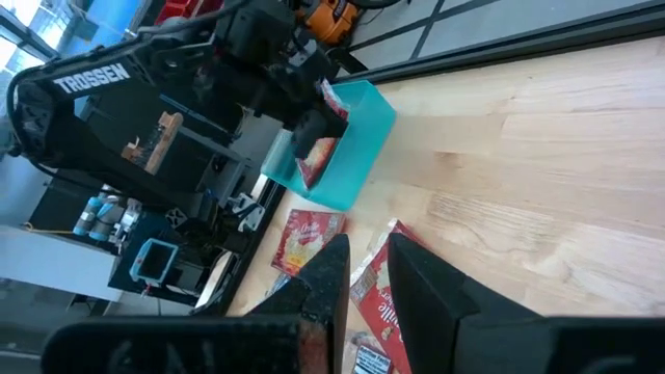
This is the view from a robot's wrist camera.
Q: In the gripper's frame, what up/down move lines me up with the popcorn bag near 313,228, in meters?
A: Down by 0.182 meters
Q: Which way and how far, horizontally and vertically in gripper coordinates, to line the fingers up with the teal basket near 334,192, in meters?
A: Left by 0.010 meters; down by 0.111 meters
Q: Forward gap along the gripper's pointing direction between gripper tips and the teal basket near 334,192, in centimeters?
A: 33.3 centimeters
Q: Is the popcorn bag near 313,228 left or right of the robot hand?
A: Left
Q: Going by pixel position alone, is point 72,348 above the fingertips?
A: No
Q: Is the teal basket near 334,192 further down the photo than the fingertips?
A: No
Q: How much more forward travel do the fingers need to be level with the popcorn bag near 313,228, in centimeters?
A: 36.6 centimeters
